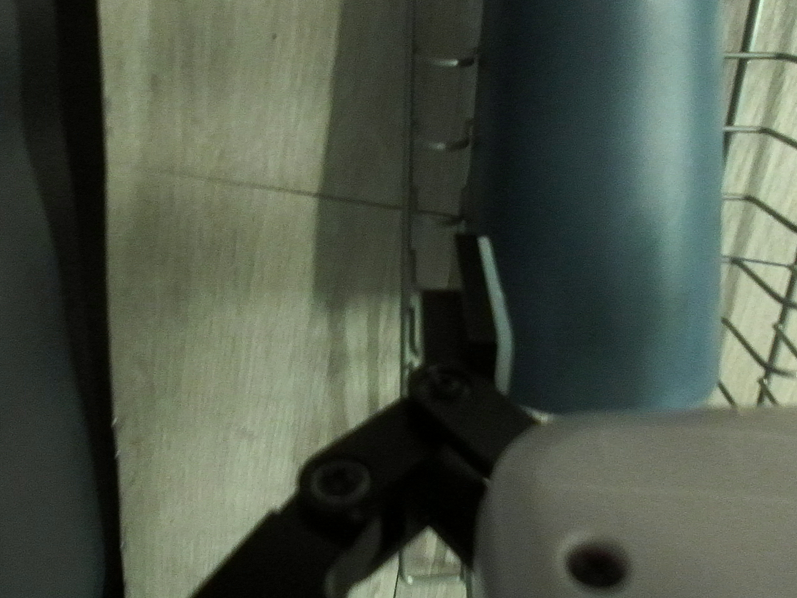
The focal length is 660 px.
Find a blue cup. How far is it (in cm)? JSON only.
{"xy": [607, 155], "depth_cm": 19.1}
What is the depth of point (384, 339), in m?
0.311
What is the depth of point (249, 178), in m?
0.287
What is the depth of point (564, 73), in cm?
18.7
